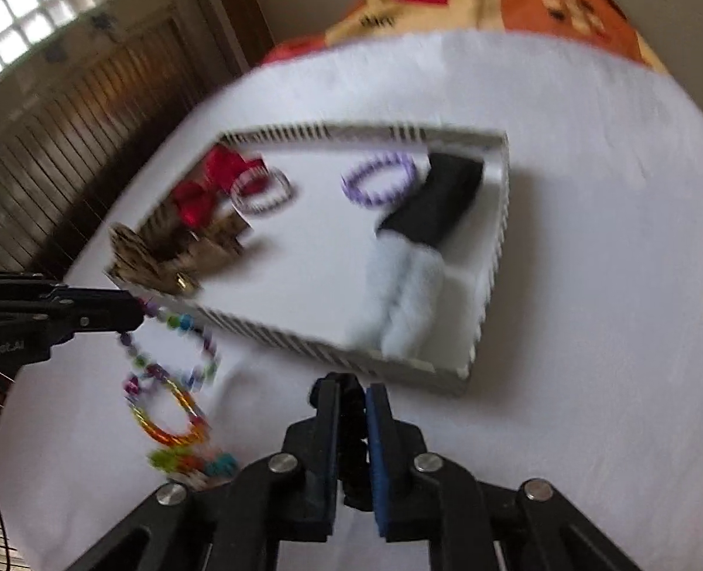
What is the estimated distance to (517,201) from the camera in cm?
27.6

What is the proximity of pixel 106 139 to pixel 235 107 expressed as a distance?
253 millimetres

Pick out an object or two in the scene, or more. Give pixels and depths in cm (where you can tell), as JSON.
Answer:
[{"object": "glass-block window", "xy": [24, 0]}, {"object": "black scrunchie", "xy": [355, 451], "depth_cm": 11.3}]

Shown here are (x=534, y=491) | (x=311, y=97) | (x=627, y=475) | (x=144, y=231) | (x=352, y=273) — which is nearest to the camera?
(x=534, y=491)

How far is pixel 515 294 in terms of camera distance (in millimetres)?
228

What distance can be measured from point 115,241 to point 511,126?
405 millimetres

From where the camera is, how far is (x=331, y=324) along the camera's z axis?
0.246 metres

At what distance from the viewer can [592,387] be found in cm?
17.8

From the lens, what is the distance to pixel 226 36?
0.651m

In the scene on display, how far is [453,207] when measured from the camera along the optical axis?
0.246 metres

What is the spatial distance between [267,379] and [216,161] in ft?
0.841

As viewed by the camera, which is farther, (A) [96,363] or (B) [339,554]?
(A) [96,363]

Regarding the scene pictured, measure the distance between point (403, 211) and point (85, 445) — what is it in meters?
0.332

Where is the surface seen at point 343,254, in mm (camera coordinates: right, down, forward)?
(-6, -24, 280)

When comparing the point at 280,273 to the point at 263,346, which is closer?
the point at 263,346

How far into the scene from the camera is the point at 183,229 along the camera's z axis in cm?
31.5

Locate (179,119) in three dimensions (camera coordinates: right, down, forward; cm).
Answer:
(-35.5, -35.0, 63.0)

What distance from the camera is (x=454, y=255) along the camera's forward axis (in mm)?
256
